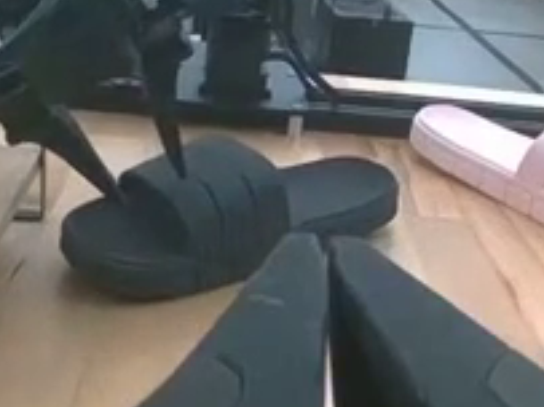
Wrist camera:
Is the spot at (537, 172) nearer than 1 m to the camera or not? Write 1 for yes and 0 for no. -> 1
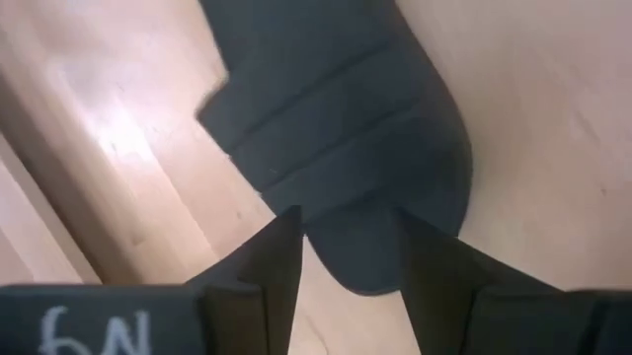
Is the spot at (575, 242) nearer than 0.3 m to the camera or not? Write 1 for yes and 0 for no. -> 1
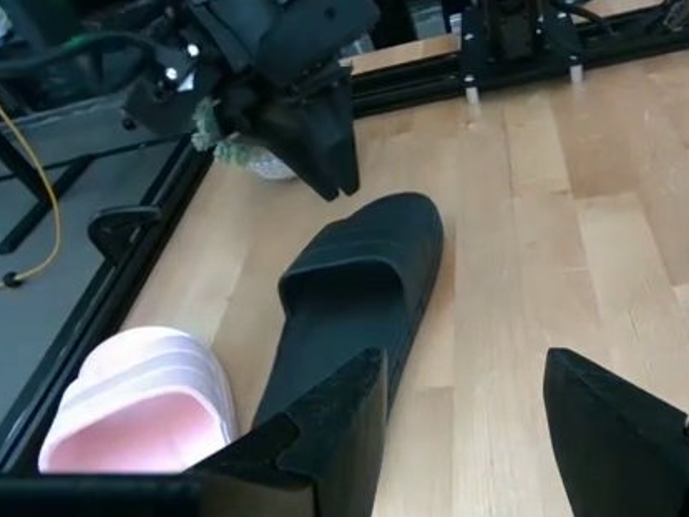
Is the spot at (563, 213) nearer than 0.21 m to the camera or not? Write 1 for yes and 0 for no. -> 0
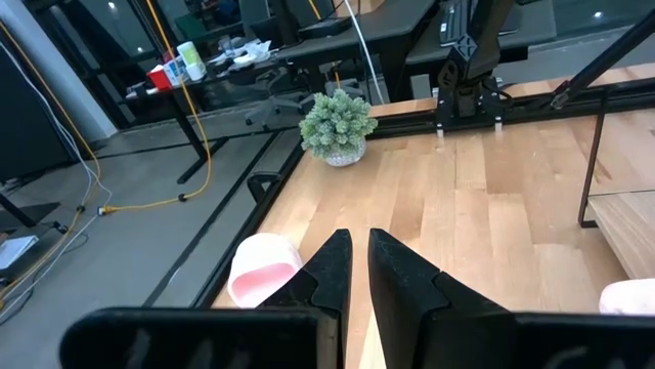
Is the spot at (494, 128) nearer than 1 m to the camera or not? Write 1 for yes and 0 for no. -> 1
